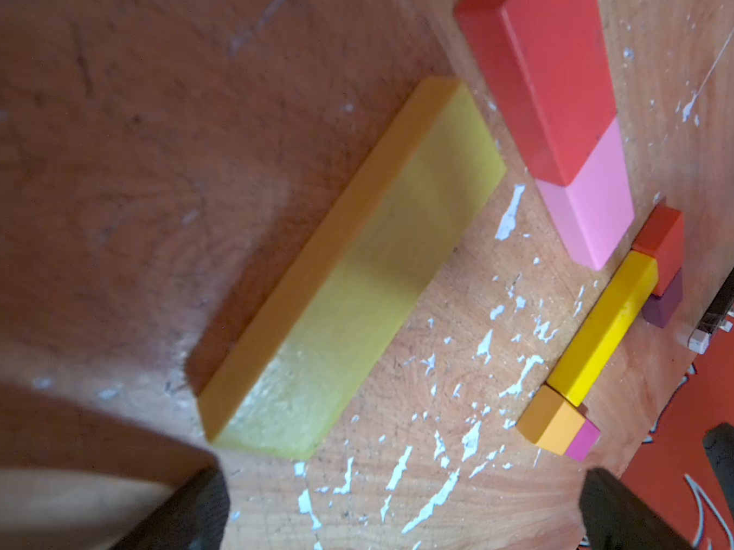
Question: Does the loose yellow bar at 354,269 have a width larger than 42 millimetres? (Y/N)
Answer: N

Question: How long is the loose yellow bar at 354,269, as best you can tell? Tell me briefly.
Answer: Roughly 90 millimetres.

